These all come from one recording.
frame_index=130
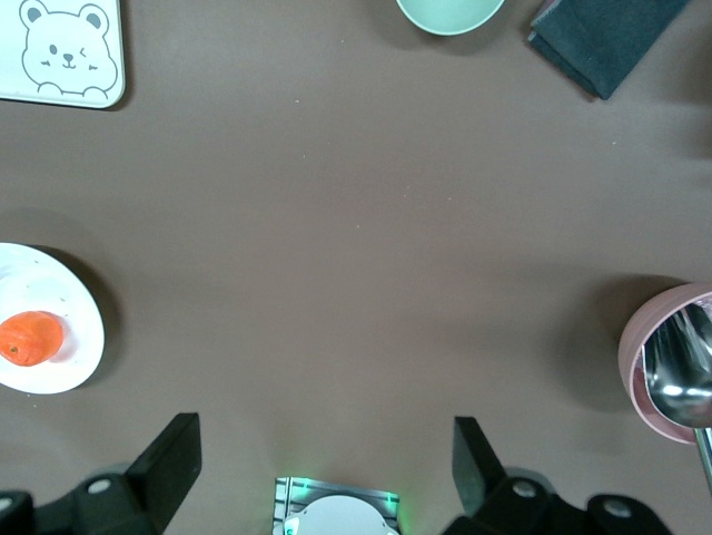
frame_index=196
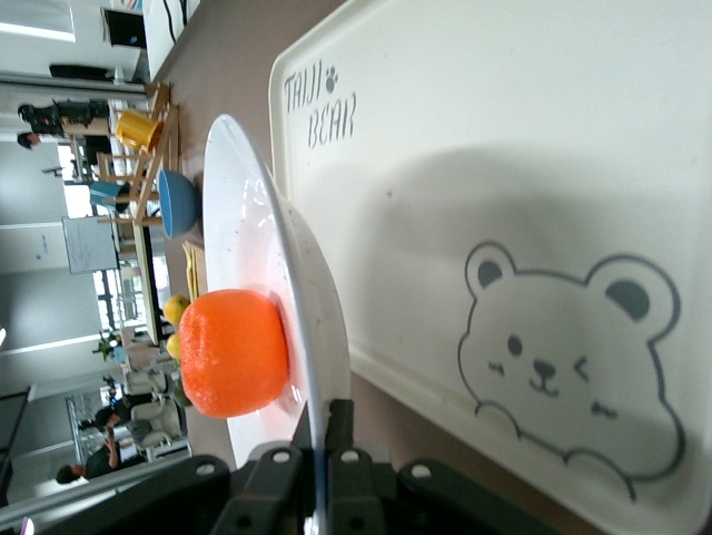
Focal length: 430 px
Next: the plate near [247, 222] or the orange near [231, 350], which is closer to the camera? The orange
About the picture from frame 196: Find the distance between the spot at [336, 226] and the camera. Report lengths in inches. About 14.2 inches
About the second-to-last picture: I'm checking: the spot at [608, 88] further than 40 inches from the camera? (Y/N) N
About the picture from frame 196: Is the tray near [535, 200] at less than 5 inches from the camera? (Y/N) N
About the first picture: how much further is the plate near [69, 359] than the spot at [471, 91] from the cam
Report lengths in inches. About 5.1 inches
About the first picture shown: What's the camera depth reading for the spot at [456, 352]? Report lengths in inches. About 22.9 inches
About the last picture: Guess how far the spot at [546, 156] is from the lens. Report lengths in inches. About 7.5 inches
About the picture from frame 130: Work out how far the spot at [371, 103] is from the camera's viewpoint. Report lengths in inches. About 19.5 inches
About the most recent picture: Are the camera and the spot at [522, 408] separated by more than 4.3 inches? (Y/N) Y
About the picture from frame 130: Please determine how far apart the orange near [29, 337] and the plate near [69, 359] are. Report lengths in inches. About 2.6 inches
